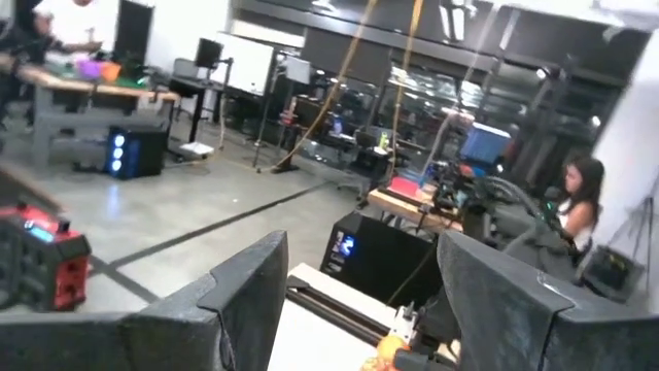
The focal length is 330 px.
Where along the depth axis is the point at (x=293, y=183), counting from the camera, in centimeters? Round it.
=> 473 cm
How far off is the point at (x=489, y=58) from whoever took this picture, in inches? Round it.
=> 178 in
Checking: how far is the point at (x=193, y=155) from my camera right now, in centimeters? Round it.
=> 418 cm
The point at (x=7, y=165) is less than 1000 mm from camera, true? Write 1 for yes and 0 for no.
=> 0
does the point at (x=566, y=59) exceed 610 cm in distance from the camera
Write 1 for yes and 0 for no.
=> 0
